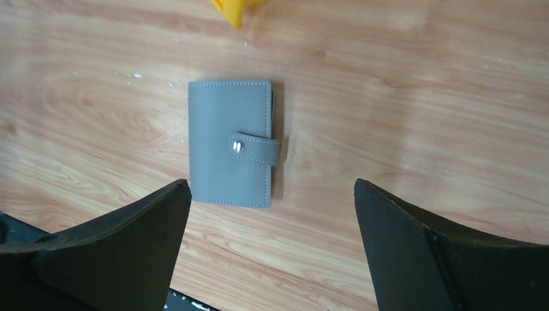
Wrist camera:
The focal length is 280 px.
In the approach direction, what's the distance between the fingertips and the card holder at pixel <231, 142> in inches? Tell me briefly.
2.7 inches more.
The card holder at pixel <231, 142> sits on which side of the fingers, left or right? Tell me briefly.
Left, no doubt.
